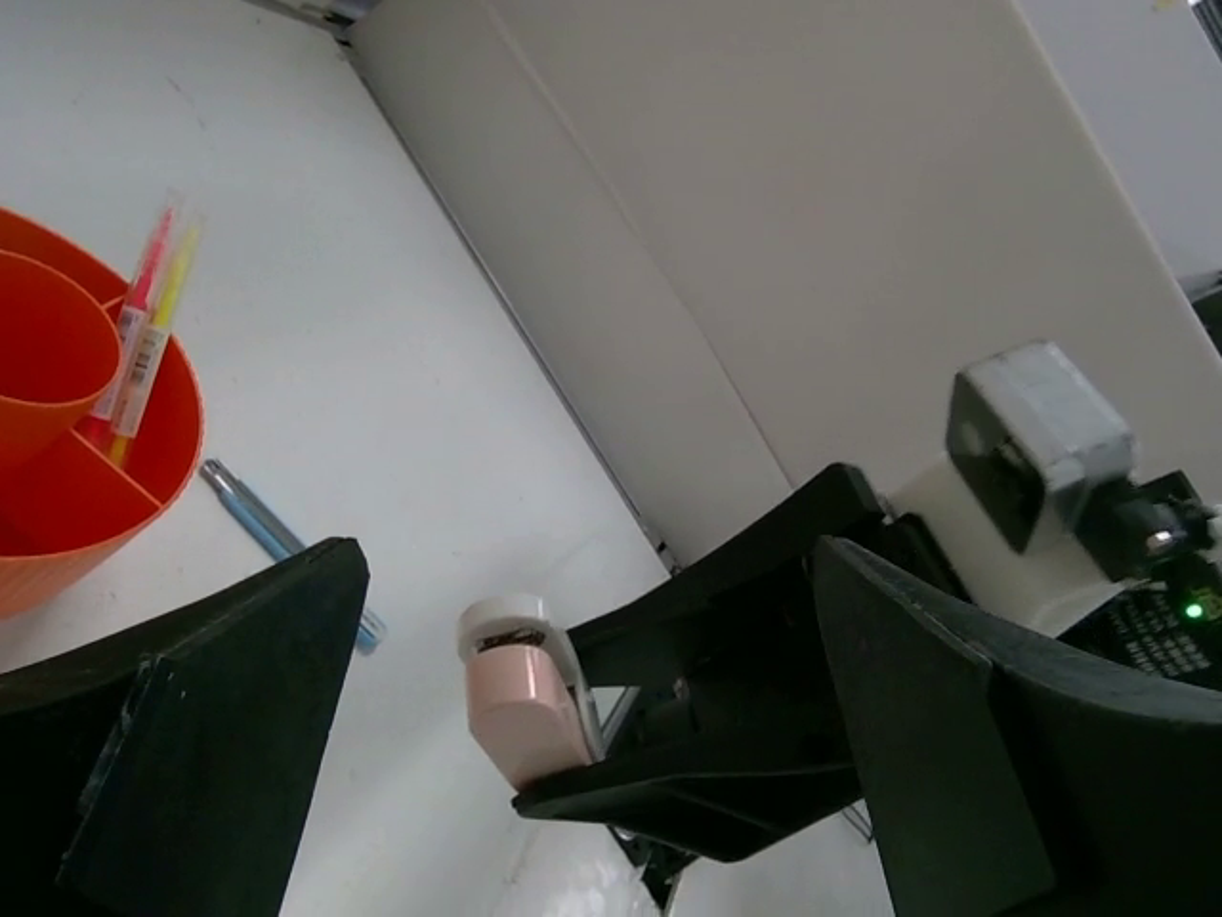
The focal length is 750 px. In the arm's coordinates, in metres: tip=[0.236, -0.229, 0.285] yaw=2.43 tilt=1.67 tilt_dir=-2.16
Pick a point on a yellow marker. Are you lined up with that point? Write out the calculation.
Yellow marker: pixel (146, 363)
Going straight down, the gripper lands at: (6, 884)
Error right in the image ≈ -0.075 m, ignoring height (the point only appears right of the landing spot because of the viewpoint)
Error up in the image ≈ 0.162 m
Image right, in the arm's axes = (cos(yaw), sin(yaw)) = (cos(2.43), sin(2.43)) = (-0.757, 0.653)
Image up, in the arm's axes = (-sin(yaw), cos(yaw)) = (-0.653, -0.757)
Move = error right * image right + error up * image up = -0.075 * (-0.757, 0.653) + 0.162 * (-0.653, -0.757) = (-0.049, -0.172) m
Goal = tip + move = (0.236, -0.229) + (-0.049, -0.172) = (0.187, -0.401) m
Length of the move = sqrt((-0.049)^2 + (-0.172)^2) = 0.179 m
Lined up (within 0.02 m)? 0.179 >= 0.02, so no
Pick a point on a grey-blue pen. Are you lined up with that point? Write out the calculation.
Grey-blue pen: pixel (252, 514)
Going straight down, the gripper lands at: (6, 884)
Error right in the image ≈ 0.016 m
Error up in the image ≈ 0.196 m
Image right, in the arm's axes = (cos(yaw), sin(yaw)) = (cos(2.43), sin(2.43)) = (-0.757, 0.653)
Image up, in the arm's axes = (-sin(yaw), cos(yaw)) = (-0.653, -0.757)
Move = error right * image right + error up * image up = 0.016 * (-0.757, 0.653) + 0.196 * (-0.653, -0.757) = (-0.140, -0.138) m
Goal = tip + move = (0.236, -0.229) + (-0.140, -0.138) = (0.096, -0.367) m
Length of the move = sqrt((-0.140)^2 + (-0.138)^2) = 0.197 m
Lined up (within 0.02 m)? 0.197 >= 0.02, so no
